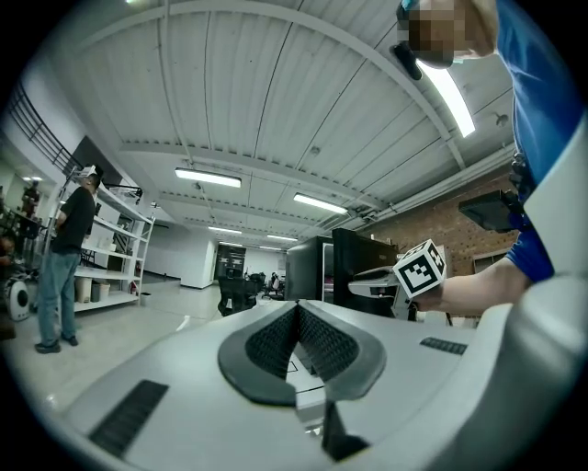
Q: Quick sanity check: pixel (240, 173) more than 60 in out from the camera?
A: yes
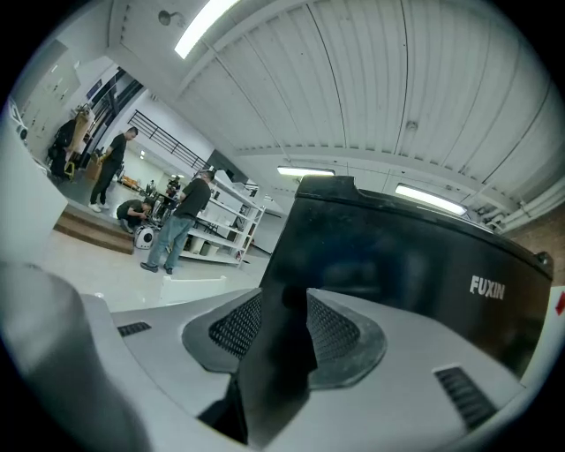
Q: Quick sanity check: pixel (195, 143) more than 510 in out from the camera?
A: no
